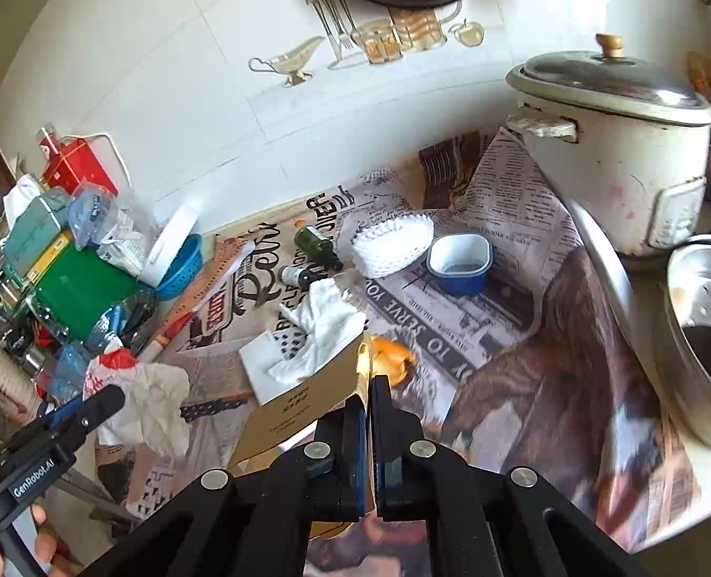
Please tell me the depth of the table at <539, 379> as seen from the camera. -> About 24.5 cm
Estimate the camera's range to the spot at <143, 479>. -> About 30.6 cm
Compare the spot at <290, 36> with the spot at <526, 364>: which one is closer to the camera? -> The spot at <526, 364>
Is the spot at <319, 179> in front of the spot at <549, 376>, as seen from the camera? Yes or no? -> No
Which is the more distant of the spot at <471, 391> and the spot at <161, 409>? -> The spot at <471, 391>
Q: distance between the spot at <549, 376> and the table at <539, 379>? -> About 1.0 cm
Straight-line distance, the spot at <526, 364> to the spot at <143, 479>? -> About 48.0 cm
